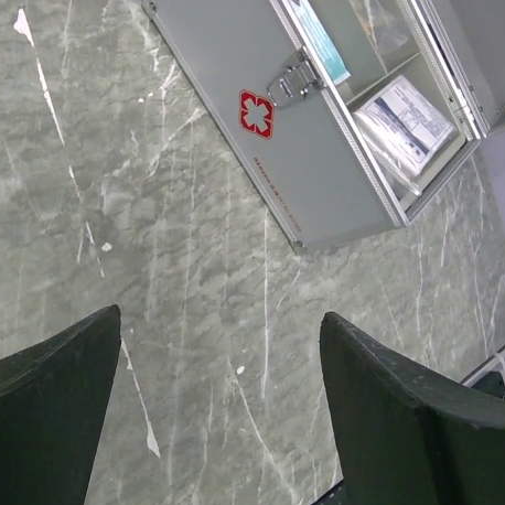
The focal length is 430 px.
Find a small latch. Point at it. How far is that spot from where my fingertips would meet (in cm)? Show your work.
Where the fingertips would meet: at (219, 318), depth: about 14.9 cm
Small latch: at (298, 82), depth: about 28.6 cm
Ahead = object depth - fingertip depth = 28.6 - 14.9 = 13.7 cm
Right of the fingertips: about 4.7 cm
Down from the fingertips: about -14.1 cm
Total distance = sqrt(ahead^2 + right^2 + down^2) = sqrt(13.7^2 + 4.7^2 + (-14.1)^2) = 20.2 cm
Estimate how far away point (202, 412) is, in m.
0.325
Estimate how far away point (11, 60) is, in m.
0.287
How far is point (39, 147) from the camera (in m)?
0.288
